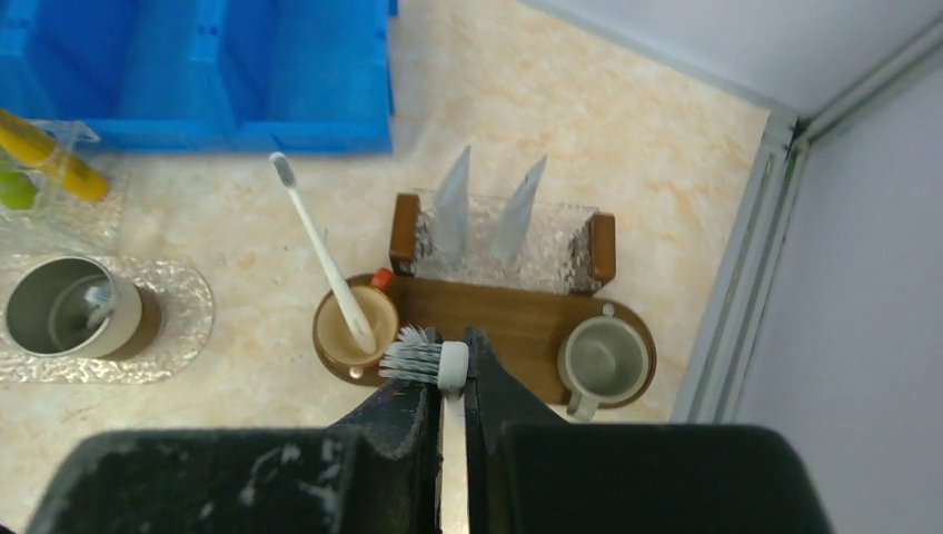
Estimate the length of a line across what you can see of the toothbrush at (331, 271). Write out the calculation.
Physical size ≈ 16.0 cm
Opposite edges: (273, 154), (371, 352)
Apparent size = √((371 − 273)² + (352 − 154)²) = 221 px
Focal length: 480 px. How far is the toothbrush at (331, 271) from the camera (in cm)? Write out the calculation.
Distance = focal length × physical size / apparent size = 480 × 16.0 / 221 = 34.8 cm
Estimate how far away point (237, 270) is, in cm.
45.9
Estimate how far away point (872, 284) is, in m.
0.39
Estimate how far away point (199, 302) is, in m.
0.45
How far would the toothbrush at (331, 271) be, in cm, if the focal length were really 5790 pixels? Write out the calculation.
Distance = focal length × physical size / apparent size = 5790 × 16.0 / 221 = 419.2 cm
